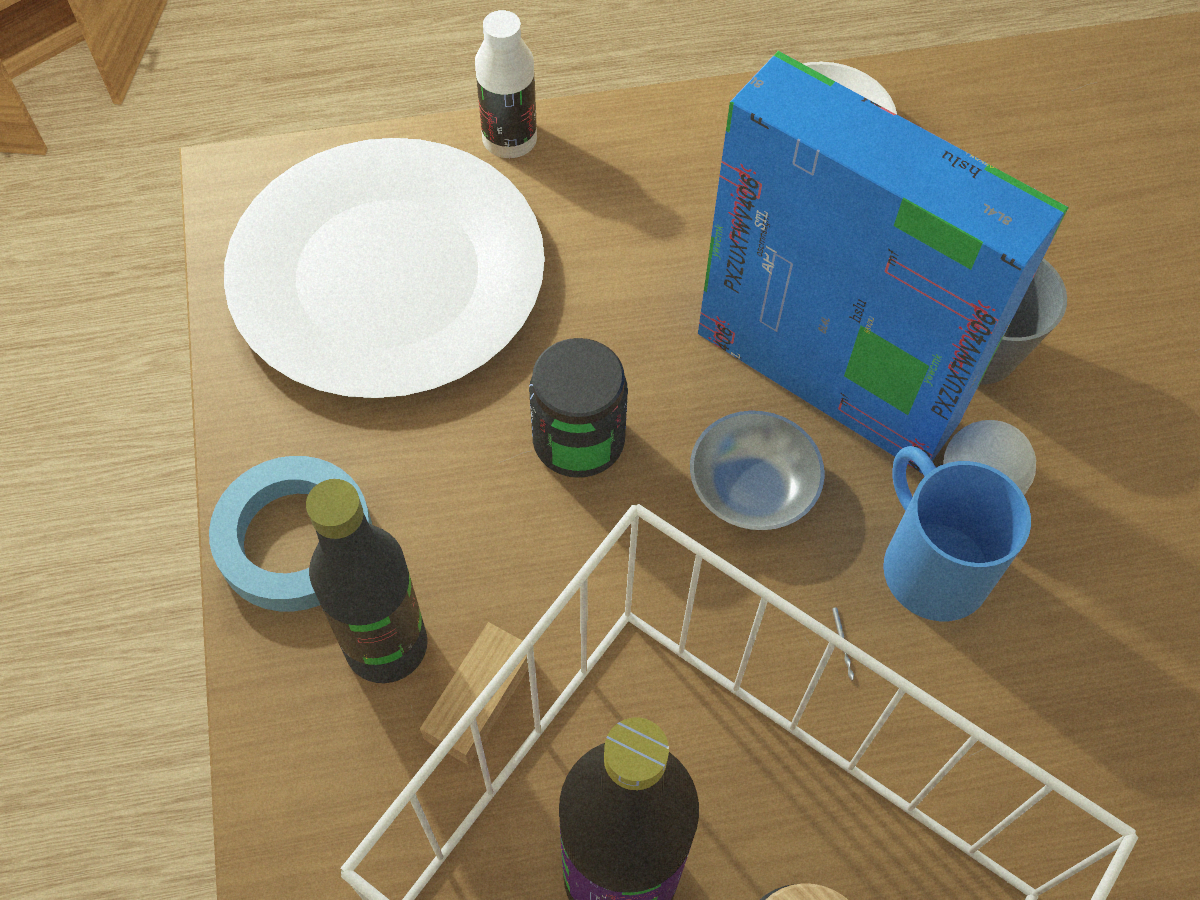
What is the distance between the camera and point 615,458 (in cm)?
101.8

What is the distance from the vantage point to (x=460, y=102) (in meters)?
2.30

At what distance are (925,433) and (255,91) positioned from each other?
1683 millimetres

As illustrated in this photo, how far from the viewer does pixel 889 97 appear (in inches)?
46.08

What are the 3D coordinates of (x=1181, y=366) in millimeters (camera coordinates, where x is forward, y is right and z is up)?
(1077, 471, 68)

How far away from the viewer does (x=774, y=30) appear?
2.39 meters

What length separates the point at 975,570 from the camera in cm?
88.7

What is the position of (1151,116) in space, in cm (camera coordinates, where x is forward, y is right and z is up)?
(120.3, 49.9, 30.2)

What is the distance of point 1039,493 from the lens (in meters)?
1.02

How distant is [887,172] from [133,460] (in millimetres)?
1446

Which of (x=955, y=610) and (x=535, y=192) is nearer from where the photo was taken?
(x=955, y=610)

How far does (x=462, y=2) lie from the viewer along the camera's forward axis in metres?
2.42

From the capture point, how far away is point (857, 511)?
1.01 meters

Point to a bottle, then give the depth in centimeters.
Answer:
(627,817), 66.8 centimeters

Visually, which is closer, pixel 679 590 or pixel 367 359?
pixel 679 590

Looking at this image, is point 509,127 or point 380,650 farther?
point 509,127

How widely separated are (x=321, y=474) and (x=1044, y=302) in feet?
1.87

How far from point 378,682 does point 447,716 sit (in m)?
0.07
